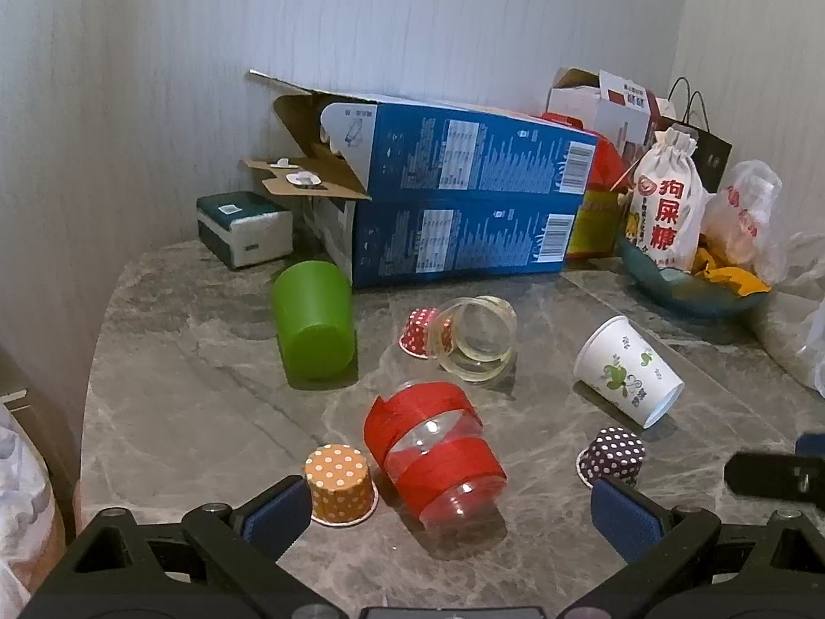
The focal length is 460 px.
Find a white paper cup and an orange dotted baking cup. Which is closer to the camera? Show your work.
White paper cup: pixel (616, 362), depth ≈ 35.7 cm
Orange dotted baking cup: pixel (345, 496), depth ≈ 24.8 cm
Comparison: 24.8 < 35.7
Closer to the camera: orange dotted baking cup
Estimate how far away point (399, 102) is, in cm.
38.1
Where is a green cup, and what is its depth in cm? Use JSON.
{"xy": [311, 295], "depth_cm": 34.7}
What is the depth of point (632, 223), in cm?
56.4
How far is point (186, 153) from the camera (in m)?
0.502
